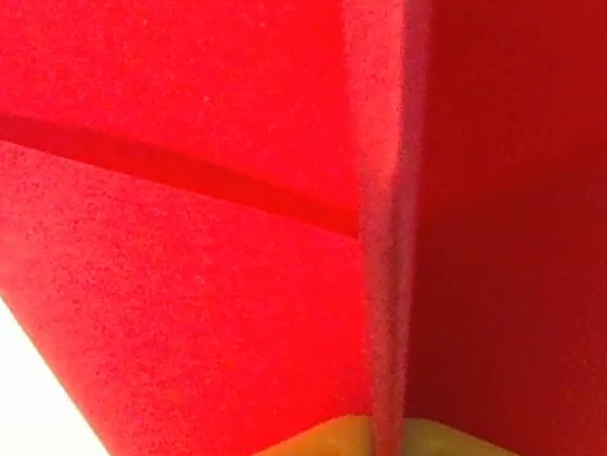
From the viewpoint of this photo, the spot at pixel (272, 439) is 9.1 centimeters away.
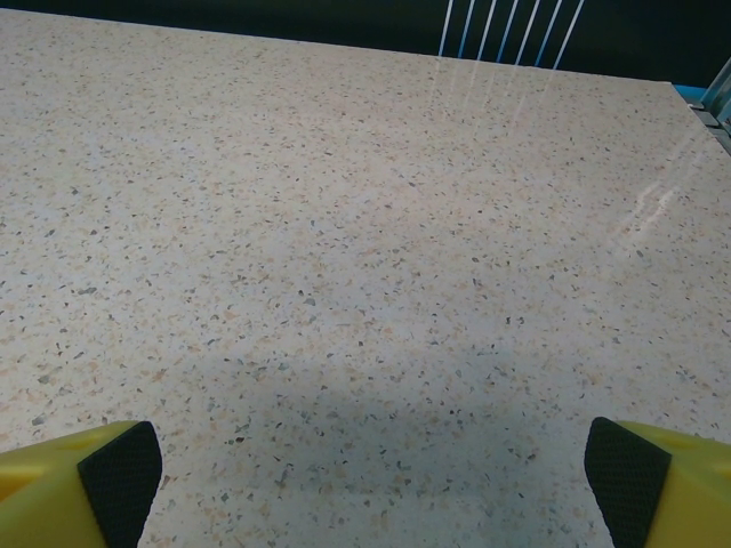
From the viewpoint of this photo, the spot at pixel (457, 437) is 17.6 centimeters away.
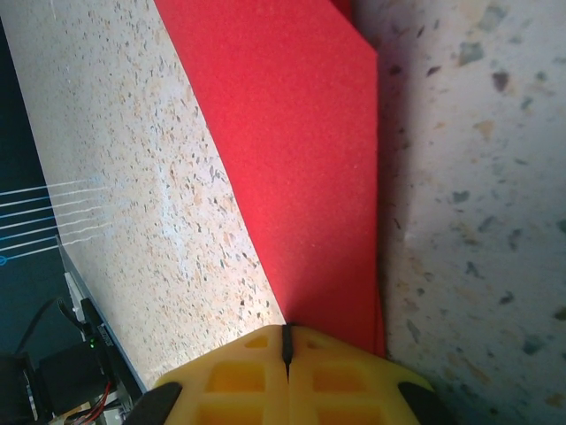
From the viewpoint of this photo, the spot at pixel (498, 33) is 4.4 centimeters away.
